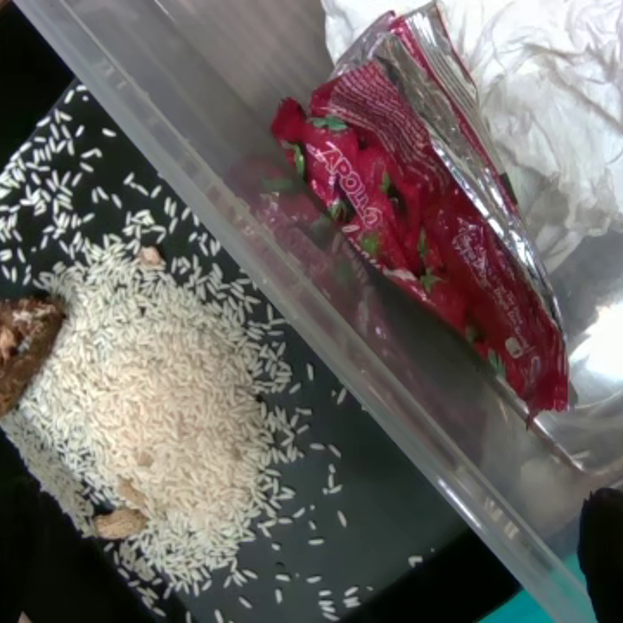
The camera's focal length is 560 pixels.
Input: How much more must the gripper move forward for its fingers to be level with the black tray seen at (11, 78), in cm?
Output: 17.1 centimetres
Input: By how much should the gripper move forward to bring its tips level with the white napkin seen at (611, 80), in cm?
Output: 10.2 centimetres
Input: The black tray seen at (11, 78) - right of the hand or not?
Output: No
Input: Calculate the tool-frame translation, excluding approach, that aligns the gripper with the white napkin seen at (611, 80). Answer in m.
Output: Right 0.085 metres; up 0.062 metres
